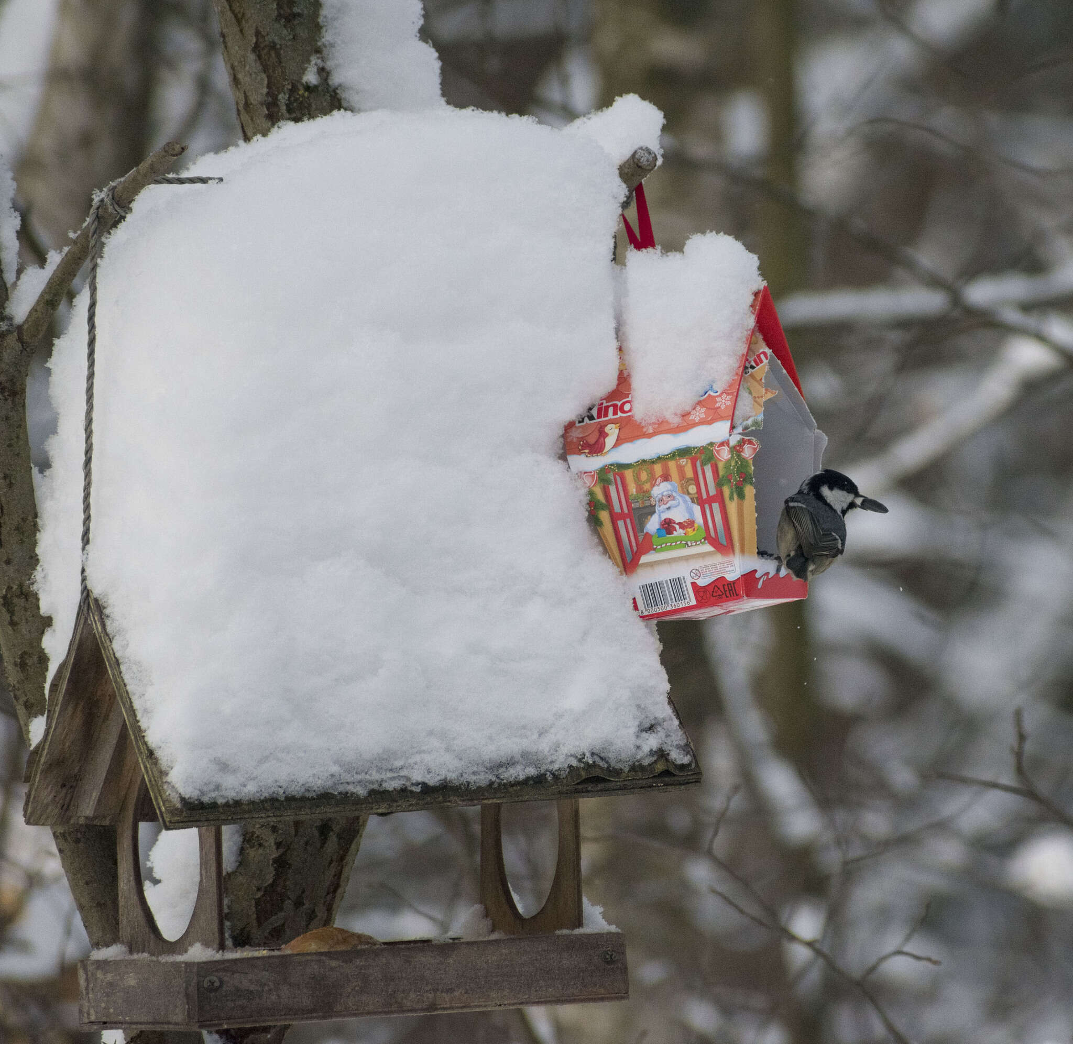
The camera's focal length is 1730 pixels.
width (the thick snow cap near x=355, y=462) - 15.0 inches.
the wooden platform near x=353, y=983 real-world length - 12.3 inches.
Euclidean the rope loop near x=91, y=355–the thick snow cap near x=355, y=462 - 7.0 inches.
